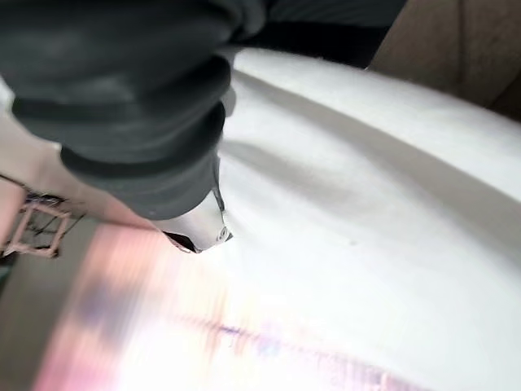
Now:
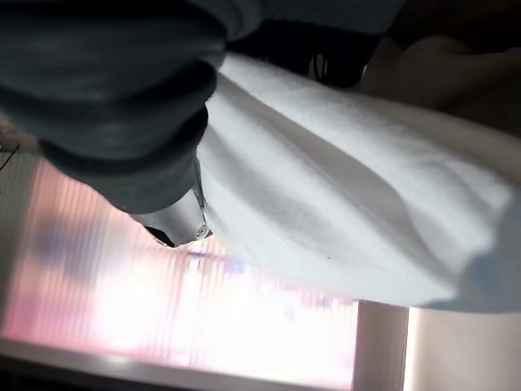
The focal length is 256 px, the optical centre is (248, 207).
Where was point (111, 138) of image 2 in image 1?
on the gripper
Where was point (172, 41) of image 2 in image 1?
on the gripper
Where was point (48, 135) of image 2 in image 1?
on the gripper
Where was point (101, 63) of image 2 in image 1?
on the gripper
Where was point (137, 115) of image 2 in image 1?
on the gripper
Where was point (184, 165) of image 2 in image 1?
on the gripper
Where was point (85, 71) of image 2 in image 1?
on the gripper
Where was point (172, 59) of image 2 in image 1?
on the gripper
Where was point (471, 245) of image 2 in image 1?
out of view
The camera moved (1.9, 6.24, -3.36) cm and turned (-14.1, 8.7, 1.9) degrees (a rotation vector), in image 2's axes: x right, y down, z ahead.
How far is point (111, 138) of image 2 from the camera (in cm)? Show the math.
Same point in image 1: it moves with the camera, so can't triangulate
Depth by eye ≈ 6.8 cm
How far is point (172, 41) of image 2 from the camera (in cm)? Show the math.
Same point in image 1: it moves with the camera, so can't triangulate
Depth by eye ≈ 6.1 cm
